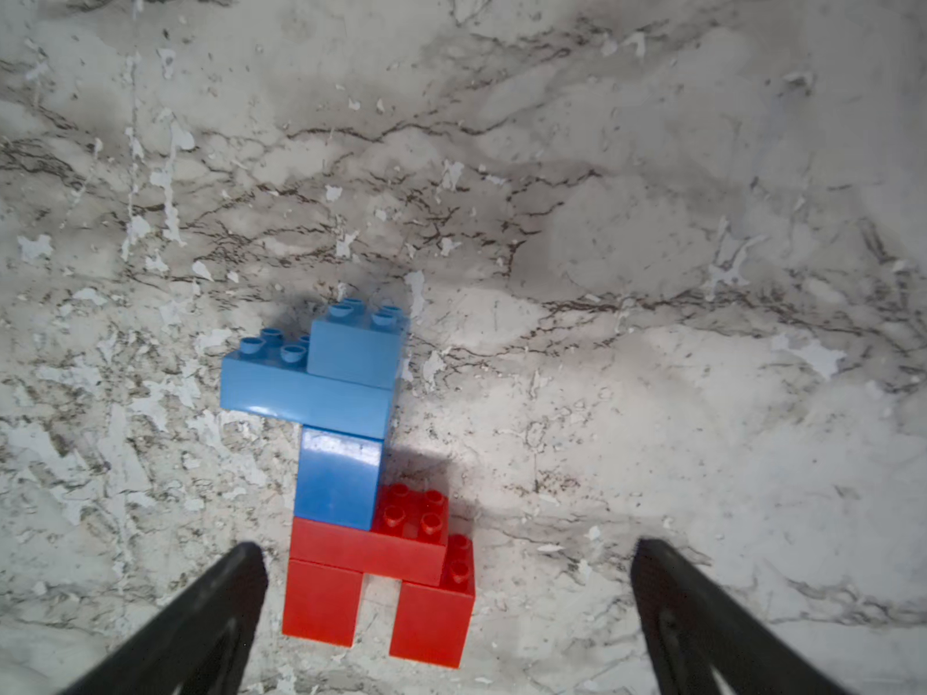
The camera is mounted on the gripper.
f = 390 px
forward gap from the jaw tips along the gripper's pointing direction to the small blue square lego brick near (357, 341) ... 0.061 m.
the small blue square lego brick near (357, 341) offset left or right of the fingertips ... Left by 0.030 m.
